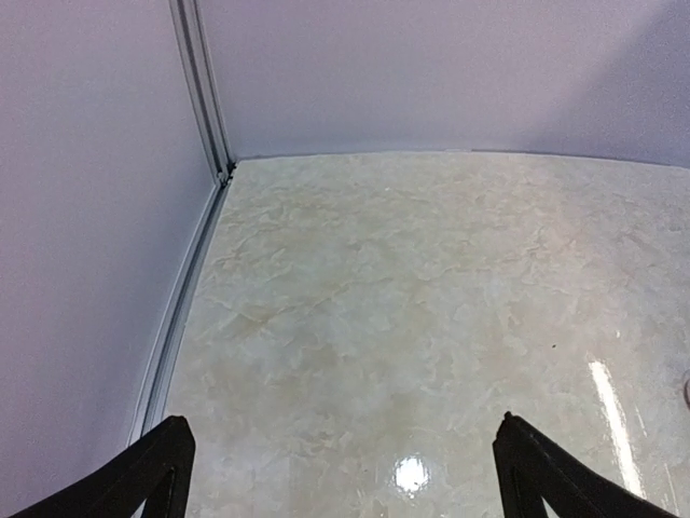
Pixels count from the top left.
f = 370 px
Camera-to-point at x=325, y=99 range?
Options: 28.1 centimetres | 50.2 centimetres | 89.5 centimetres | 159.7 centimetres
50.2 centimetres
Camera-to-point at x=184, y=217 range?
Options: 44.8 centimetres | 23.1 centimetres | 6.2 centimetres | 11.9 centimetres
44.8 centimetres
Camera-to-point at x=441, y=237 range?
Options: 15.5 centimetres | 9.7 centimetres | 25.0 centimetres | 40.1 centimetres
40.1 centimetres
